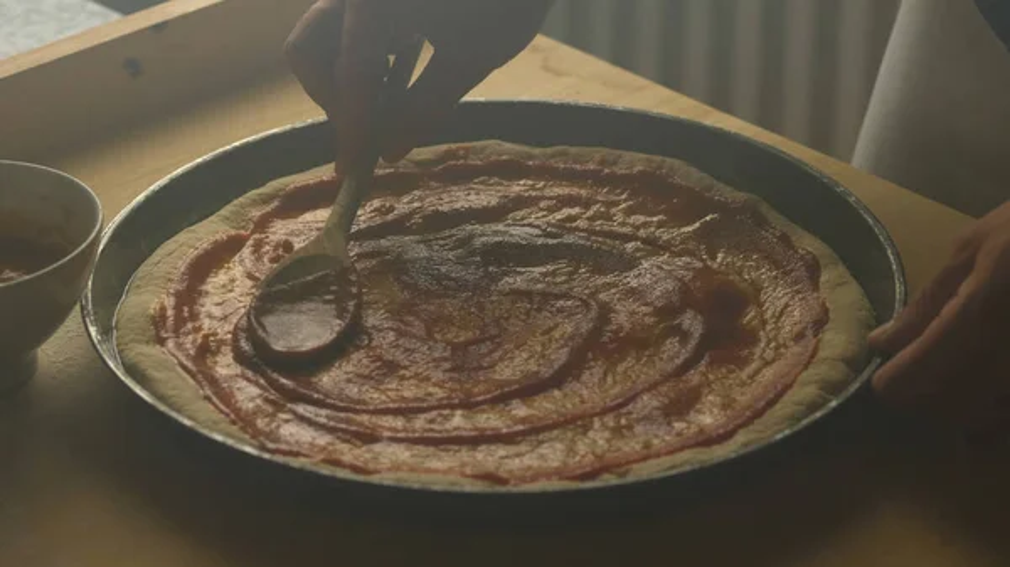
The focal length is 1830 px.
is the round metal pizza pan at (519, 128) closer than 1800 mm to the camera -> yes
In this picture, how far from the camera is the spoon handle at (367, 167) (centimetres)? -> Somewhere near 89.2 cm.
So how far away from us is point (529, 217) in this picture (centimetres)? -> Approximately 95.2 cm.
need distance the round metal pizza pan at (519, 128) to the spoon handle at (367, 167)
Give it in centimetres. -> I get 14.8 cm.
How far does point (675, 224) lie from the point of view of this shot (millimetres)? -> Roughly 945 mm from the viewpoint.
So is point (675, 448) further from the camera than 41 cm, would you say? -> yes
